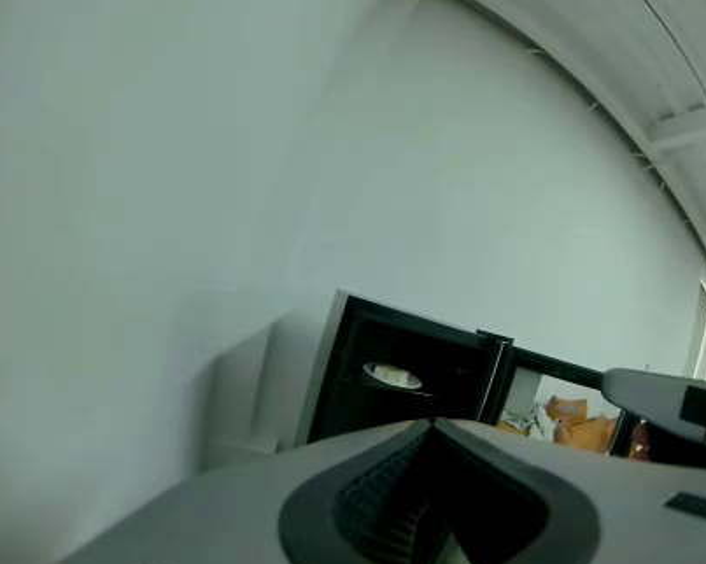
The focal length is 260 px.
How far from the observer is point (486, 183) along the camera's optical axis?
1.025 metres

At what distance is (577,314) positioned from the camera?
1.085 metres

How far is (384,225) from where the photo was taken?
3.212 feet

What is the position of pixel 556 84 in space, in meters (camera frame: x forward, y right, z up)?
(1.066, 1.116, 1.236)

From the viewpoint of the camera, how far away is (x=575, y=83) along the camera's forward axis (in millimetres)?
1081

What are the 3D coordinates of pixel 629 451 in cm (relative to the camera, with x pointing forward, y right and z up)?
(31.1, 58.7, -39.1)

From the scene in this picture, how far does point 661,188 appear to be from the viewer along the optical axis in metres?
1.179

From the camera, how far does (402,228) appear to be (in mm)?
987

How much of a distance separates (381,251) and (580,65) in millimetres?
1624

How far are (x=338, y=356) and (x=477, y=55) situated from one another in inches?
60.38

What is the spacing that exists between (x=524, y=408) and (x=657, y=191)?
2.397 metres

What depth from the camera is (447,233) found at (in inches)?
39.68

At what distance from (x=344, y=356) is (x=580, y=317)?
4.543 ft

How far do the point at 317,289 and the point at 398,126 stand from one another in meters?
0.712

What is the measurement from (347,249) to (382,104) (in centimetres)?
61.5

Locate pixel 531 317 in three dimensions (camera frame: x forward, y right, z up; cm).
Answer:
(105.6, 83.9, -17.2)

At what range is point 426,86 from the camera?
99.1 cm

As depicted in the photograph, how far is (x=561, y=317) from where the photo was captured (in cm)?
107.4
